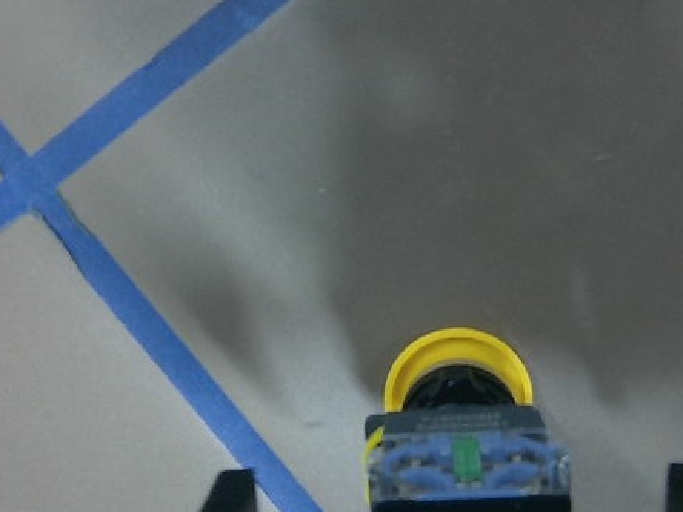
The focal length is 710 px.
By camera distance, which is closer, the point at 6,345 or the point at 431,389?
the point at 431,389

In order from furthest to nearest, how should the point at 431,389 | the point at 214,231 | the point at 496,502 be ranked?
the point at 214,231 > the point at 431,389 > the point at 496,502

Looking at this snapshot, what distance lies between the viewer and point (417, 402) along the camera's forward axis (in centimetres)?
16.7

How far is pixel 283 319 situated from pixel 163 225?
0.040 metres

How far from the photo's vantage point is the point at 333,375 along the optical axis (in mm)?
194

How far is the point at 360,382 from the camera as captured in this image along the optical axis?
0.636 feet

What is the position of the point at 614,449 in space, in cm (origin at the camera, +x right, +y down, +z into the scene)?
(7.4, 5.3, 19.0)

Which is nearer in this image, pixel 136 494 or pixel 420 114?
pixel 420 114

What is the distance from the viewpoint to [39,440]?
20.6 centimetres

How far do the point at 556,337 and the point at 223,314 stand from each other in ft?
0.290

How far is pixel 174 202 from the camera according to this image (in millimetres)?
189

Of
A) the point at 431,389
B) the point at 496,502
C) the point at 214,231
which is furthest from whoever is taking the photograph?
the point at 214,231

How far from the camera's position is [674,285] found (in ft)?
0.588

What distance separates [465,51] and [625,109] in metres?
0.043

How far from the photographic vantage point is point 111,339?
7.79 inches

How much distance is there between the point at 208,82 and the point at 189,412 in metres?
0.089

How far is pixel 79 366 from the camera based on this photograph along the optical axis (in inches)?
7.90

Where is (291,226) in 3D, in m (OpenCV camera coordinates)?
(-0.013, -0.008, 0.187)

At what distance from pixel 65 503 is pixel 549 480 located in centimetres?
14.6

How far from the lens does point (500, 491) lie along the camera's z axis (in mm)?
121

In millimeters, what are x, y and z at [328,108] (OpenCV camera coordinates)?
(-3, -37, 179)

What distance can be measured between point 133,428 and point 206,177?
0.073 m

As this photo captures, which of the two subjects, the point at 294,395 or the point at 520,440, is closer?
the point at 520,440
